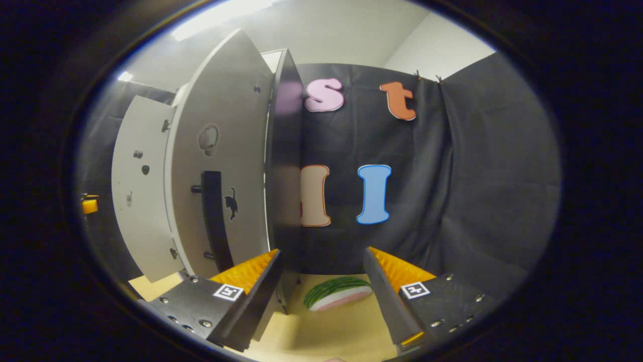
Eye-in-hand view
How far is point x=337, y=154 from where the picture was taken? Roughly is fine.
28in
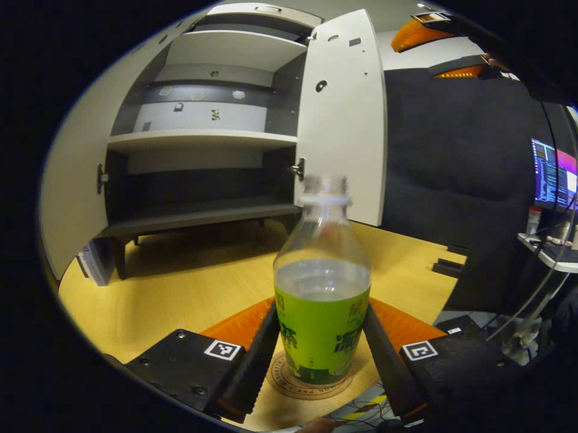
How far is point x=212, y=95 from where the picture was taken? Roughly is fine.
21in
